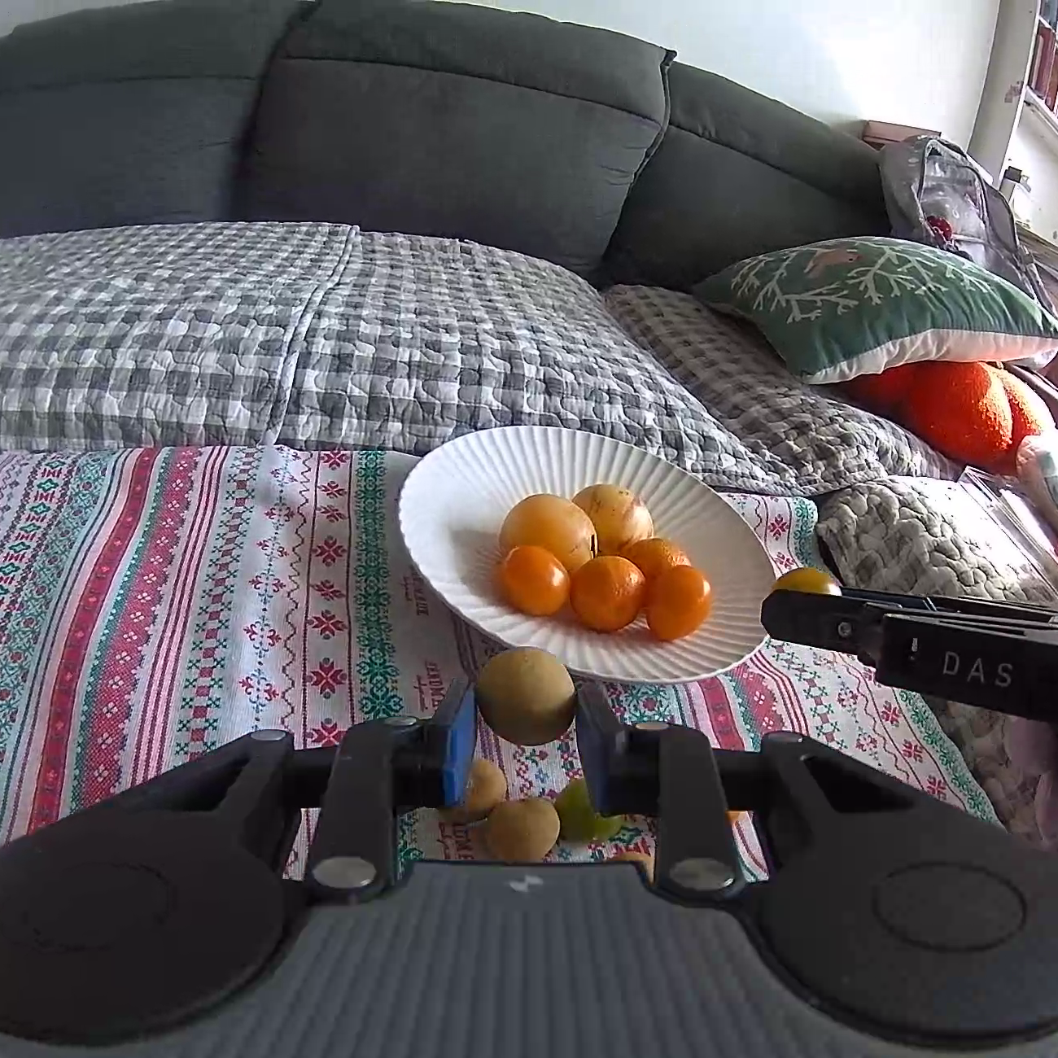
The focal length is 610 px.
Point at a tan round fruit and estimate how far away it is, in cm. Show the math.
Pixel: (522, 688)
Edges: (525, 648), (525, 745)
Size in the image = 745 - 648 = 97 px
Physical size ~ 2.4 cm
Distance = focal length * physical size / size in the image = 610 * 2.4 / 97 = 15.1 cm
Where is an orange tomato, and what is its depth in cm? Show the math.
Pixel: (680, 592)
Edges: (679, 566), (679, 637)
Size in the image = 637 - 566 = 71 px
Physical size ~ 3.5 cm
Distance = focal length * physical size / size in the image = 610 * 3.5 / 71 = 30.1 cm
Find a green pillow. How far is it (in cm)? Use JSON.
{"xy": [843, 310], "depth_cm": 50.0}
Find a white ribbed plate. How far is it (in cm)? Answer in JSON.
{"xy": [459, 494], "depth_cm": 33.9}
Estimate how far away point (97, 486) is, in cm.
30.0
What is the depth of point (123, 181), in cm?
59.7
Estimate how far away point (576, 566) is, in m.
0.296
